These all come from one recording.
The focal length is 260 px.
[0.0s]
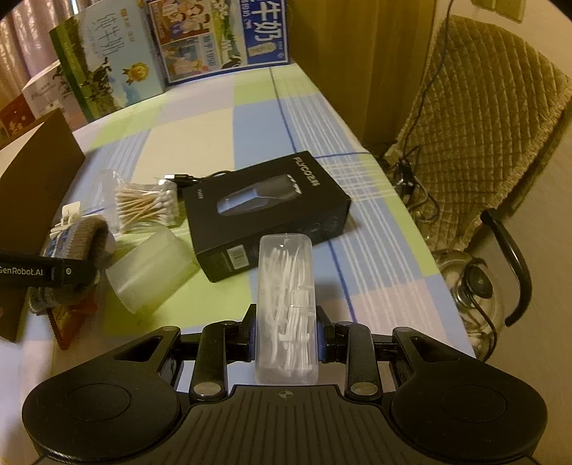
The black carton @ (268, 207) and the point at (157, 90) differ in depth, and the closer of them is the black carton @ (268, 207).
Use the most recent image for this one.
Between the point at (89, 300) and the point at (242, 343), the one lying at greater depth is the point at (89, 300).
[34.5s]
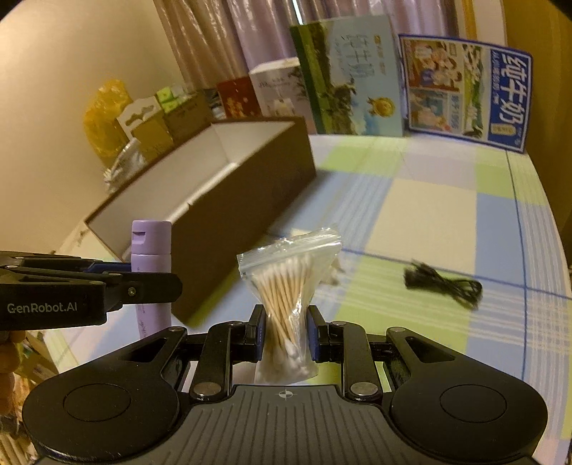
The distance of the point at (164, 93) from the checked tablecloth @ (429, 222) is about 153.8 centimeters.
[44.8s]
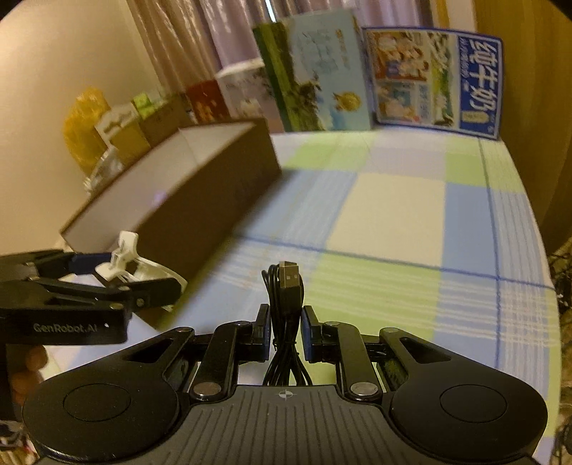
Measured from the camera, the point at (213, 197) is 35.2 centimeters away.
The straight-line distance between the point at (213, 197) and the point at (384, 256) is 23.5 centimeters.
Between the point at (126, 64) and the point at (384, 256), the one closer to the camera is the point at (384, 256).
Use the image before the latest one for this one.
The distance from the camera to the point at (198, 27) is 127.7 centimeters.
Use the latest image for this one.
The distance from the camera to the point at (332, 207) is 38.2 centimeters.
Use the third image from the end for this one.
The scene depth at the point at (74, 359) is 18.0 centimeters.
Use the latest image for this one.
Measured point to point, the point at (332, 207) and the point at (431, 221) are 14.3 centimeters apart.
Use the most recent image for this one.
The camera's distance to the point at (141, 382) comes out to 5.4 centimeters.
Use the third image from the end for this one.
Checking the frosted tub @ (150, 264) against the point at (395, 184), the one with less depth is the frosted tub @ (150, 264).
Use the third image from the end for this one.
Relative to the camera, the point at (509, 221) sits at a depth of 51.2 centimeters.
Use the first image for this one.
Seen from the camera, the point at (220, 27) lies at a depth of 39.5 centimeters.
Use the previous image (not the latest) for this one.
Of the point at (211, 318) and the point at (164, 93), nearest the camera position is the point at (211, 318).
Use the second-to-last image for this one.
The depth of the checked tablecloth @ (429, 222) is 33.1 centimeters.
